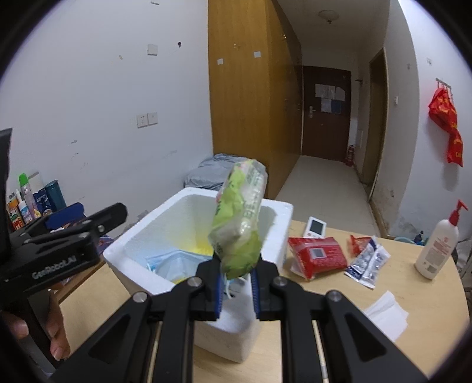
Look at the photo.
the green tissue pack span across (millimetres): 26
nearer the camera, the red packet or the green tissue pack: green tissue pack
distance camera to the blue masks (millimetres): 225
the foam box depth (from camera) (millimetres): 132
